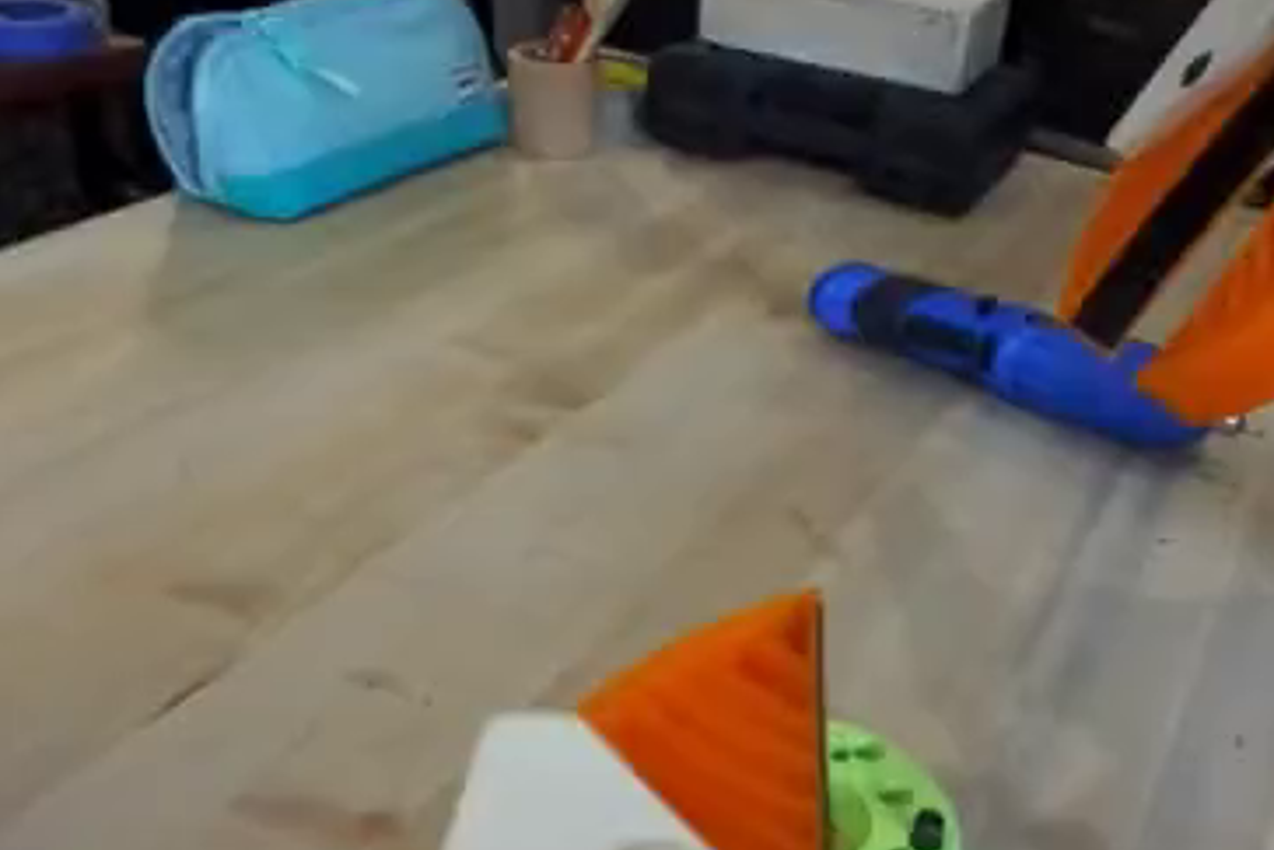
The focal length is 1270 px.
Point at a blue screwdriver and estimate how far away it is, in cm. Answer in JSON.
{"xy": [1002, 351], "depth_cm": 61.1}
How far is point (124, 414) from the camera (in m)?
0.541
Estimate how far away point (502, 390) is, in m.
0.593
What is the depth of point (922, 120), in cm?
81.8
